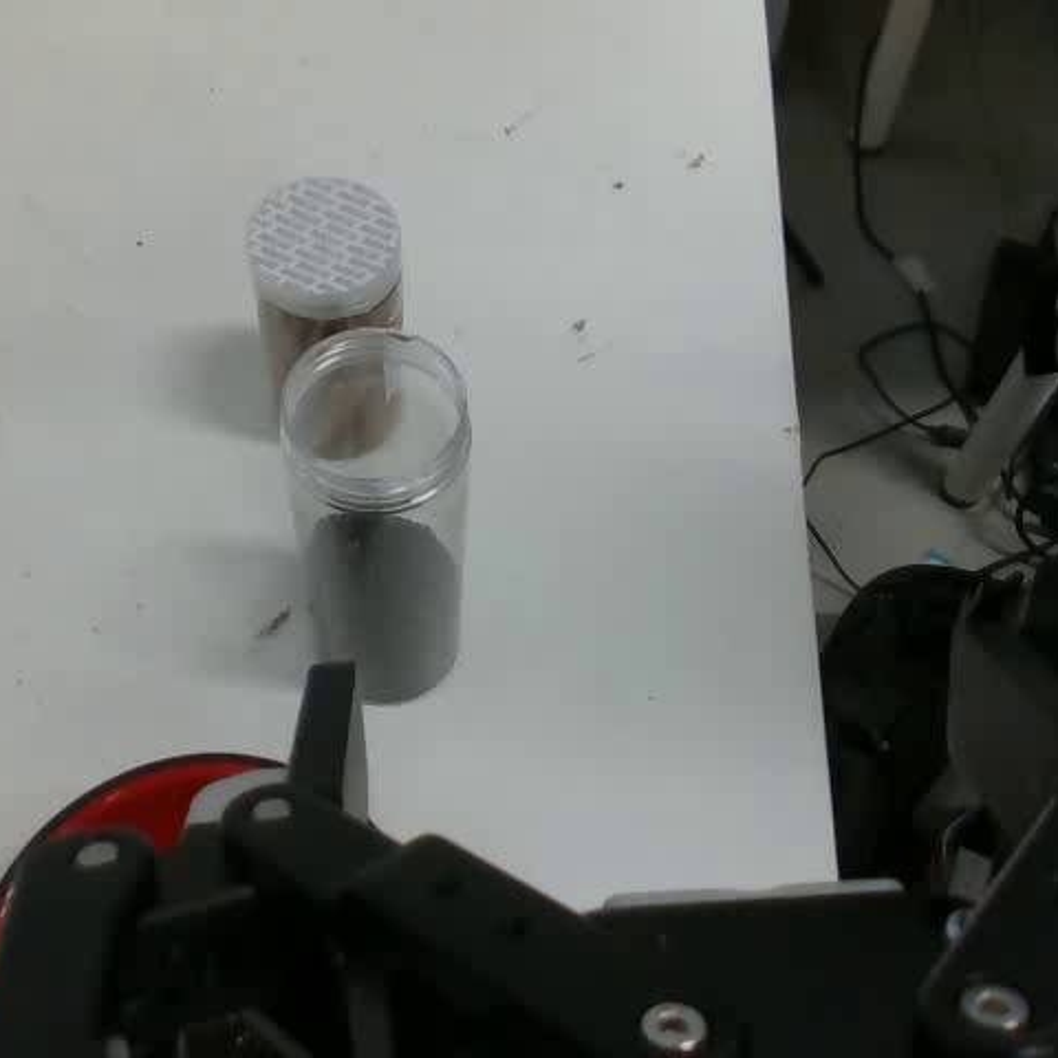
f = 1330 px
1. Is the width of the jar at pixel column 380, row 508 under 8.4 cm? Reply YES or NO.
YES
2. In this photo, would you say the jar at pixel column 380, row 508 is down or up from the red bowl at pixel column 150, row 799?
up
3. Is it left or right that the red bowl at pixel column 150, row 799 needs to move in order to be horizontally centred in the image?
right
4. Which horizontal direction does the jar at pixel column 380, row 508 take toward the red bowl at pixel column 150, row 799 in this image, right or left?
left
